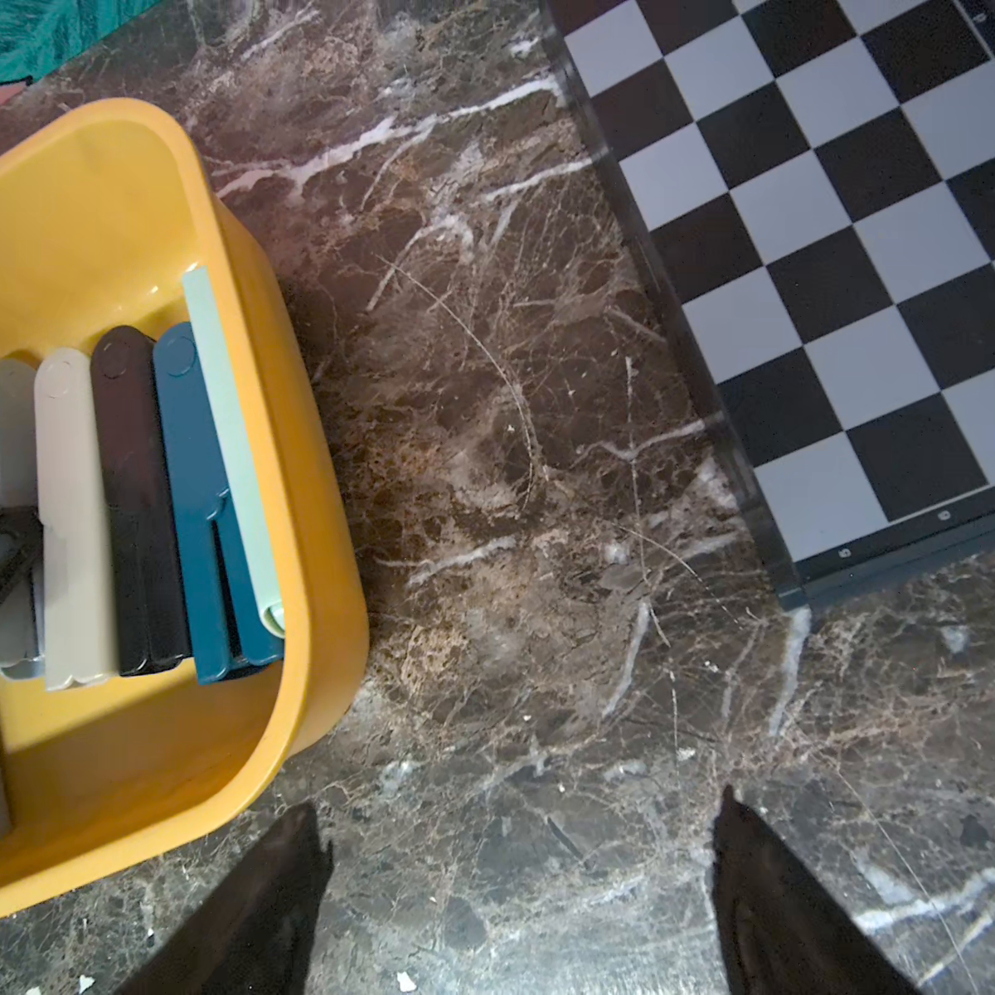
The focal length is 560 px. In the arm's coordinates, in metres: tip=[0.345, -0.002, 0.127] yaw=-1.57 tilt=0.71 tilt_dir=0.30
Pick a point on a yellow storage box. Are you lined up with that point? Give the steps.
Yellow storage box: pixel (240, 258)
Going straight down, the gripper lands at: (590, 726)
Error right in the image ≈ -0.111 m
Error up in the image ≈ 0.150 m
Image right, in the arm's axes = (cos(yaw), sin(yaw)) = (cos(-1.57), sin(-1.57)) = (0.001, -1.000)
Image up, in the arm's axes = (-sin(yaw), cos(yaw)) = (1.000, 0.001)
Move = error right * image right + error up * image up = -0.111 * (0.001, -1.000) + 0.150 * (1.000, 0.001) = (0.150, 0.111) m
New position = tip + move = (0.345, -0.002) + (0.150, 0.111) = (0.495, 0.109) m
Distance to move = sqrt(0.150^2 + 0.111^2) = 0.187 m
Lined up (within 0.02 m)? 0.187 >= 0.02, so no
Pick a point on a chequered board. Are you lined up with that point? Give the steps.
Chequered board: pixel (887, 258)
Going straight down, the gripper lands at: (590, 726)
Error right in the image ≈ 0.098 m
Error up in the image ≈ 0.137 m
Image right, in the arm's axes = (cos(yaw), sin(yaw)) = (cos(-1.57), sin(-1.57)) = (0.001, -1.000)
Image up, in the arm's axes = (-sin(yaw), cos(yaw)) = (1.000, 0.001)
Move = error right * image right + error up * image up = 0.098 * (0.001, -1.000) + 0.137 * (1.000, 0.001) = (0.137, -0.098) m
New position = tip + move = (0.345, -0.002) + (0.137, -0.098) = (0.482, -0.100) m
Distance to move = sqrt(0.137^2 + (-0.098)^2) = 0.168 m
Lined up (within 0.02 m)? 0.168 >= 0.02, so no
